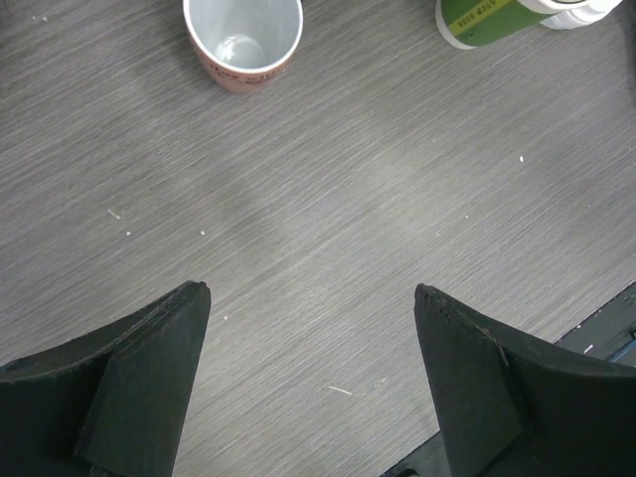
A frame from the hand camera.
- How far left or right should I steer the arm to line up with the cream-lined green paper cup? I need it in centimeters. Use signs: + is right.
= 12.5
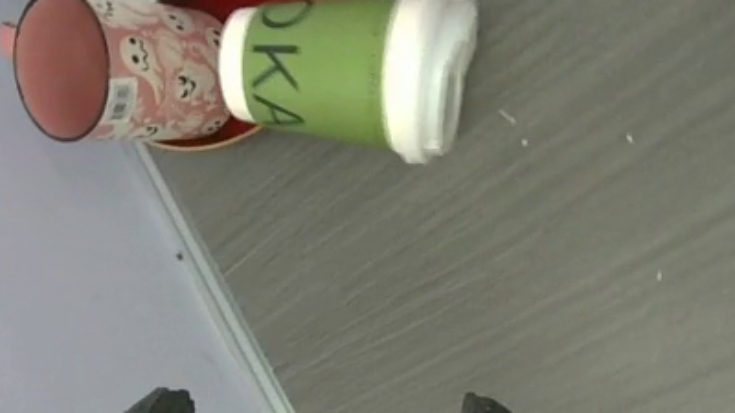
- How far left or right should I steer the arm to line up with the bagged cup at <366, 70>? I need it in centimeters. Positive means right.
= 1.7
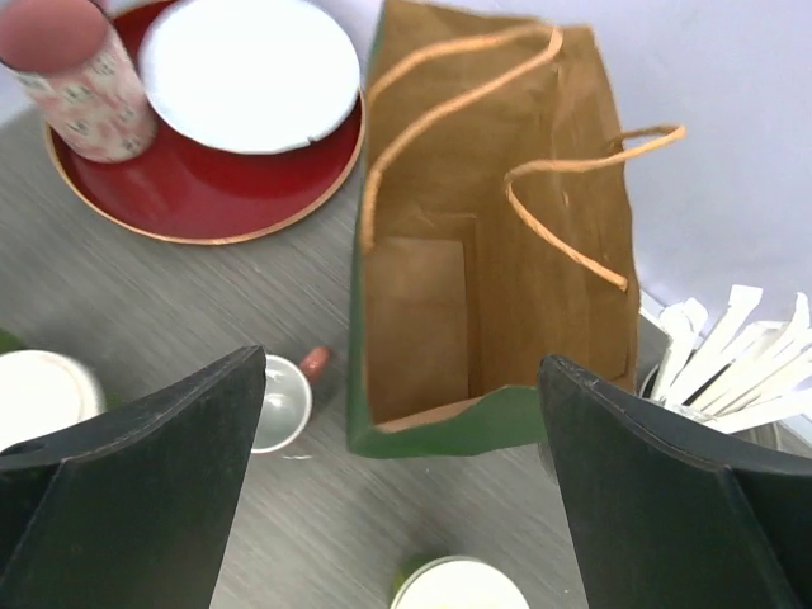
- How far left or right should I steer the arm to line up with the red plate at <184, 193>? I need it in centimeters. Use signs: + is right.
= -21.6
